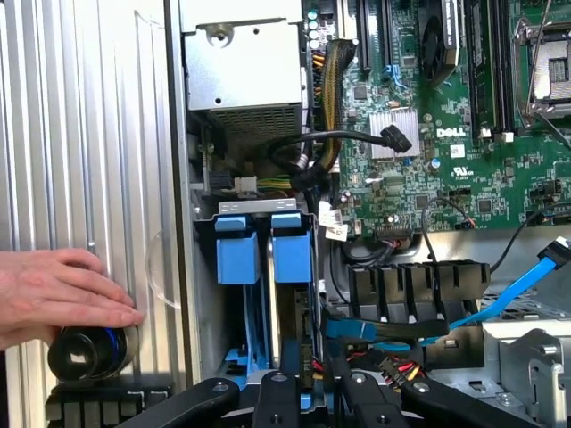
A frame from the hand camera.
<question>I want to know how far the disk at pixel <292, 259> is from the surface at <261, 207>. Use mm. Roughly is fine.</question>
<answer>About 34 mm</answer>
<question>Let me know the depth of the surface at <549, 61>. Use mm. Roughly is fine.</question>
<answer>About 322 mm</answer>
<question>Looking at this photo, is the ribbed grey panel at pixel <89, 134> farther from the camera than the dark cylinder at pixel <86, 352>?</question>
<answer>Yes</answer>
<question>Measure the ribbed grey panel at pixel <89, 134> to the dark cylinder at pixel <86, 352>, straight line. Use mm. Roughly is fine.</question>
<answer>About 220 mm</answer>
